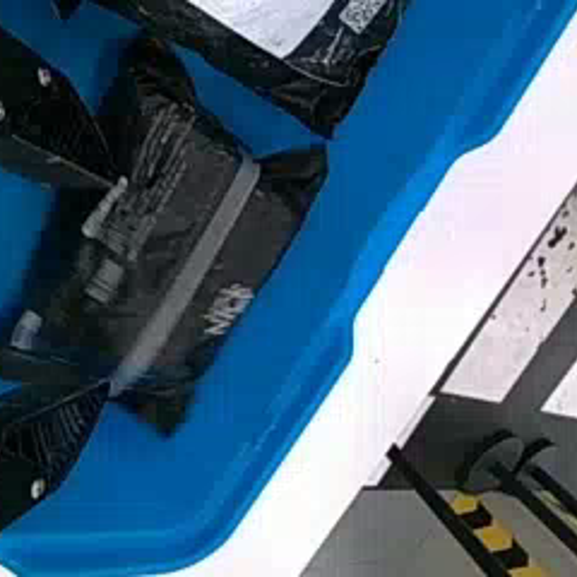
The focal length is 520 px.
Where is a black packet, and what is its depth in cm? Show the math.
Pixel: (162, 248)
Endpoints: (60, 200), (251, 301)
Size in pixels = √((251 − 60)² + (301 − 200)²) = 216 px
Real size ≈ 8.2 cm
Distance = focal length × real size ÷ size in pixels = 520 × 8.2 ÷ 216 = 19.7 cm
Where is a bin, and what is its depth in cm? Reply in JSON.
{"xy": [152, 501], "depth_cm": 21.4}
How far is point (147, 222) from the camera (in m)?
0.187
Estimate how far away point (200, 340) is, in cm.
21.5
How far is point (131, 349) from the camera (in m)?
0.206
